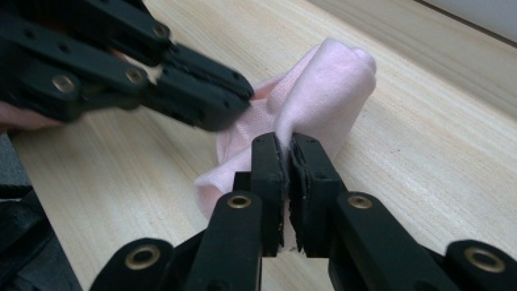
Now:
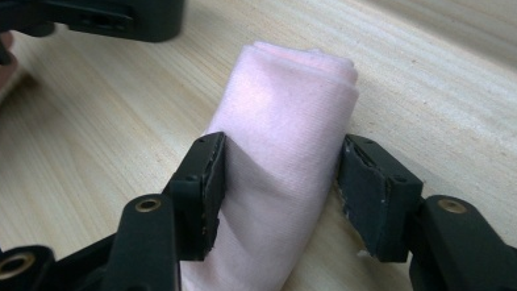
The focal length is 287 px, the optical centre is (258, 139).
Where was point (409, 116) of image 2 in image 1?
[391, 110]
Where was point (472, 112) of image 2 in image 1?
[432, 112]
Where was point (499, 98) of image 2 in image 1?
[448, 105]
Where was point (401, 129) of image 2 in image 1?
[386, 118]
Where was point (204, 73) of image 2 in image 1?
[242, 66]
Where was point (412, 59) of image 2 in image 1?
[394, 75]
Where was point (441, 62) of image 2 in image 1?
[413, 79]
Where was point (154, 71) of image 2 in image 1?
hidden
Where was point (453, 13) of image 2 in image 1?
[421, 51]
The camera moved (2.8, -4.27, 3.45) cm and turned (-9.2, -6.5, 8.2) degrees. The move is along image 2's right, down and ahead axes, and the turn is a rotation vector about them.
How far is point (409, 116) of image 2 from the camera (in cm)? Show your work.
Match in image 1: (391, 110)
Lens distortion: small
With the camera's turn undone = (391, 110) rotated by (9.2, 6.5, -8.2) degrees = (429, 36)
Parallax in y = 36 − 116 = -80 px
Pixels from centre = 36 − 139 = -103 px
Depth = (focal length × move down − pixels from centre × move ahead) / parallax = (287 × (-4.27) − (-103) × 3.45) / (-80) = (-1225.49 − (-355.35)) / (-80) = -870.14 / (-80) = 10.9 cm
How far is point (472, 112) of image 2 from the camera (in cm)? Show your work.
Match in image 1: (432, 112)
Lens distortion: small
With the camera's turn undone = (432, 112) rotated by (9.2, 6.5, -8.2) degrees = (478, 30)
Parallax in y = 30 − 112 = -82 px
Pixels from centre = 30 − 139 = -109 px
Depth = (focal length × move down − pixels from centre × move ahead) / parallax = (287 × (-4.27) − (-109) × 3.45) / (-82) = (-1225.49 − (-376.05)) / (-82) = -849.44 / (-82) = 10.4 cm
